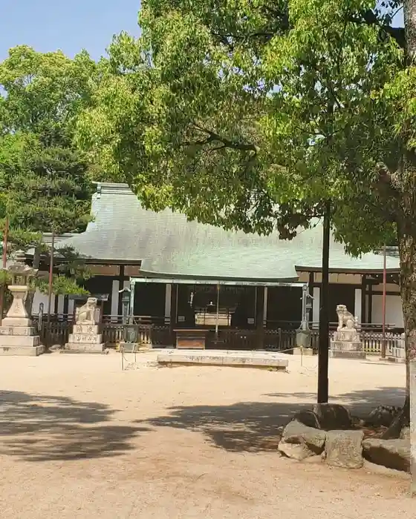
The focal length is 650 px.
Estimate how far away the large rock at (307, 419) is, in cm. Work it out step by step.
Edges: (295, 414), (321, 428)
Physical size ≈ 37.5 cm
Size in the image = √((321 − 295)² + (428 − 414)²) = 30 px
Depth = focal length × physical size / size in the image = 650 × 37.5 / 30 = 812.5 cm
